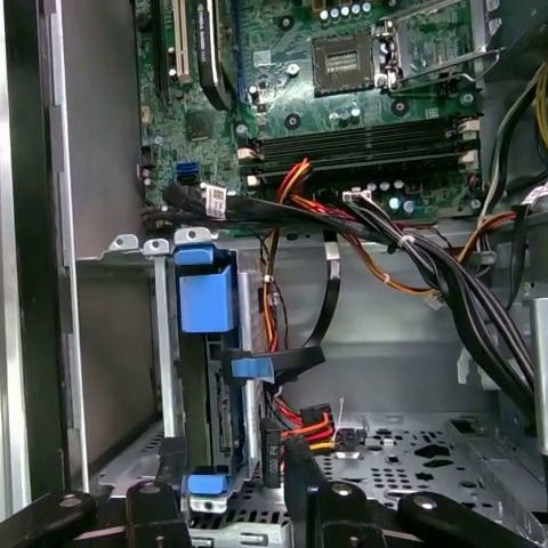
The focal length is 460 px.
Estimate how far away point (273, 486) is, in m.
0.182
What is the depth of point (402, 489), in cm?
23.9
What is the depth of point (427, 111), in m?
0.313
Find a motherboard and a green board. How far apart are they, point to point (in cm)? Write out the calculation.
Motherboard: at (257, 86), depth: about 34.1 cm
Green board: at (274, 51), depth: about 33.8 cm
Difference across the image: about 2.8 cm
Depth difference = 34.1 - 33.8 = 0.3 cm
Distance = sqrt(difference across the image^2 + depth difference^2) = sqrt(2.8^2 + 0.3^2) = 2.8 cm
